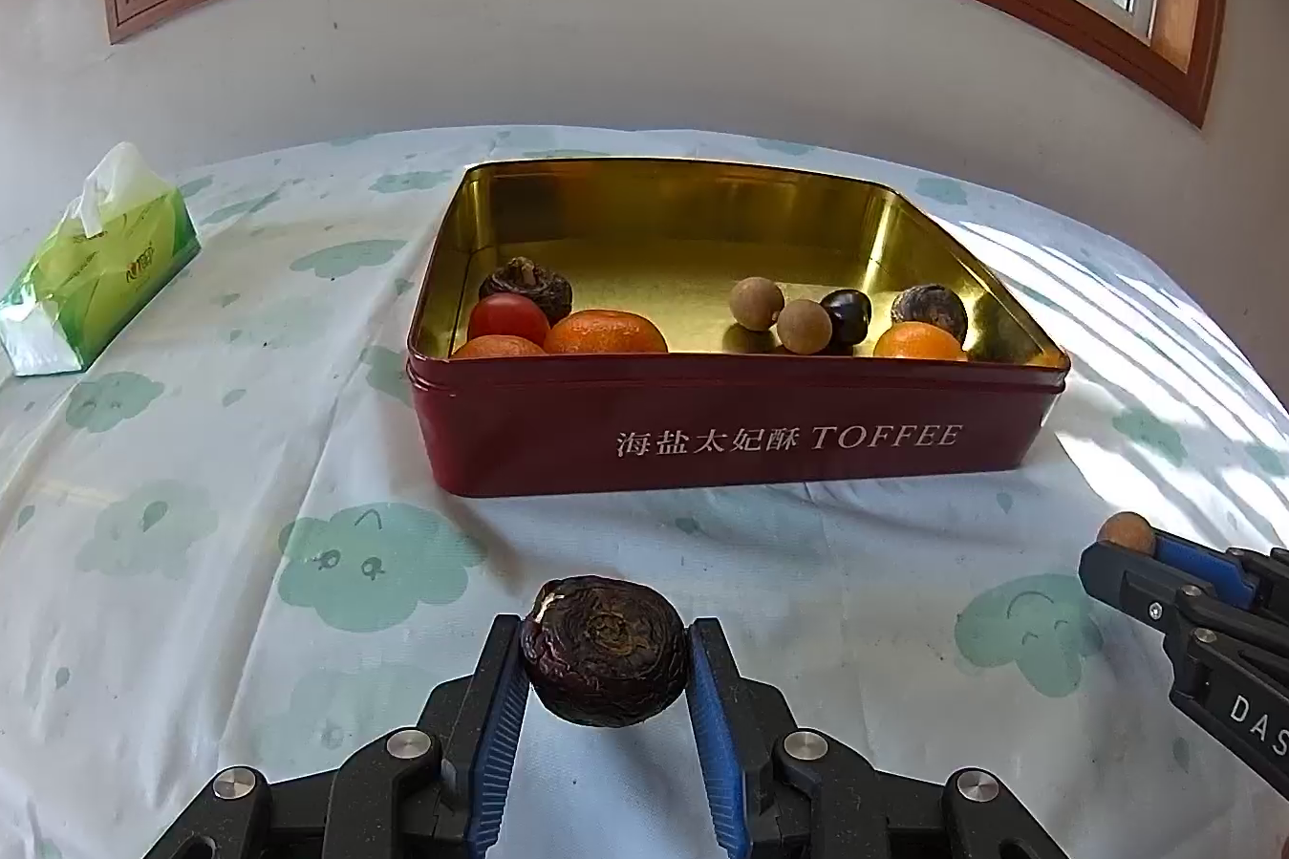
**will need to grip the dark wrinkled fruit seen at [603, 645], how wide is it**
Somewhere near 31 millimeters.

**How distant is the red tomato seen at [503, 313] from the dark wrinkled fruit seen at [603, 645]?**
Around 138 millimeters, point to point.

